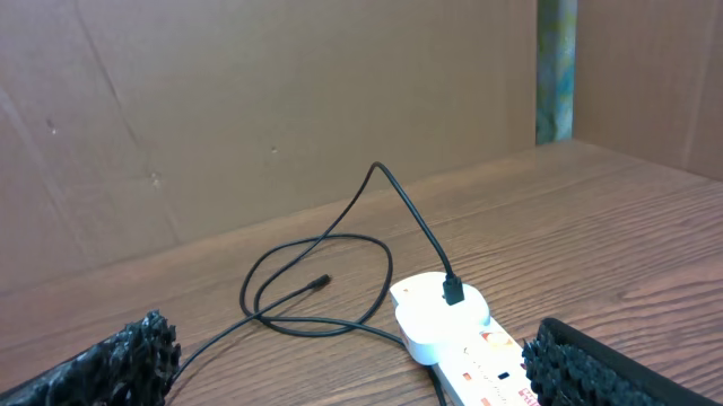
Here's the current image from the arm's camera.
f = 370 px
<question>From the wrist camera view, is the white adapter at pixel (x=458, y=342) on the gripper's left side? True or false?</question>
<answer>False</answer>
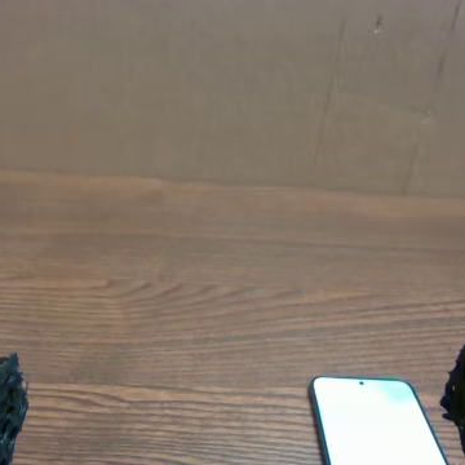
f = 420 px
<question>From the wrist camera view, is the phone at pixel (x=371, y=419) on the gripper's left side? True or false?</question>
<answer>False</answer>
